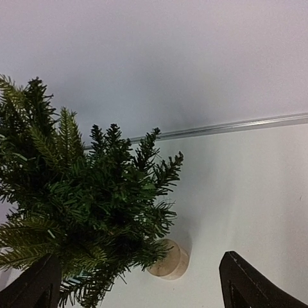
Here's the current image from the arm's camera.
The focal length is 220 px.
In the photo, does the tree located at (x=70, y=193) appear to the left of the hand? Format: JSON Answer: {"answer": true}
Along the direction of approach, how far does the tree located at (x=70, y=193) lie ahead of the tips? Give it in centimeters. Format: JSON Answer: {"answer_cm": 8.9}
